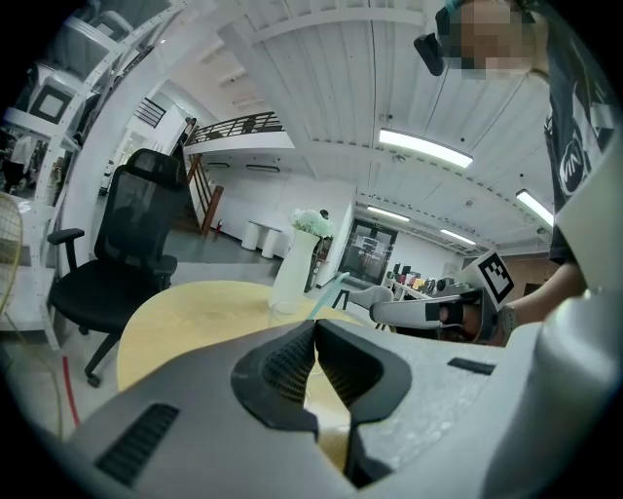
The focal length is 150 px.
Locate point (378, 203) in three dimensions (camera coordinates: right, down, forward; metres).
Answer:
(1.962, -1.344, 4.122)

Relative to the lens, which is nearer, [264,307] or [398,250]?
[264,307]

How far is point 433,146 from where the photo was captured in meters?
1.234

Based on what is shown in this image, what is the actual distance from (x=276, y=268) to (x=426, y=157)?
363.7 cm

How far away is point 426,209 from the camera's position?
11.106 feet

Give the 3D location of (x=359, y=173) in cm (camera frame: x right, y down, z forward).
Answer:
(111.3, -175.9, 320.8)

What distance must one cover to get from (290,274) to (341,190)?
12.029 ft

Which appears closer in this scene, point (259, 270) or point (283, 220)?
point (259, 270)

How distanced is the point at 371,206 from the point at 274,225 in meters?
2.756

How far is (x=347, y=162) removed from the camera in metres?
2.924

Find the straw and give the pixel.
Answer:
(329, 290)

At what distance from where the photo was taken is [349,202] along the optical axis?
355.8 cm

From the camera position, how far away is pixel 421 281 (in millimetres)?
2519

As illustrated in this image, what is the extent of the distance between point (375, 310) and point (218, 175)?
6.426m

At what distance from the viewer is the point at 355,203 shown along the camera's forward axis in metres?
4.593

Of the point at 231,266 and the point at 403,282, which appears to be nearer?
the point at 231,266

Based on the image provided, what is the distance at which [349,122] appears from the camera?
1.847 meters

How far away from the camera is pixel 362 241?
17.226ft
